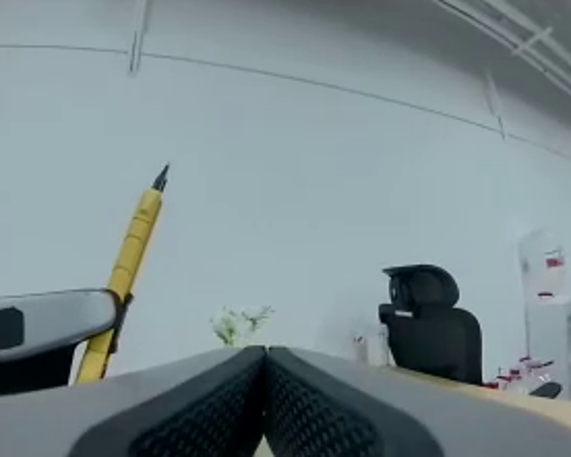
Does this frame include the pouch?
no
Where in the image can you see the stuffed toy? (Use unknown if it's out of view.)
unknown
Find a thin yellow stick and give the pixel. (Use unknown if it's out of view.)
(127,265)
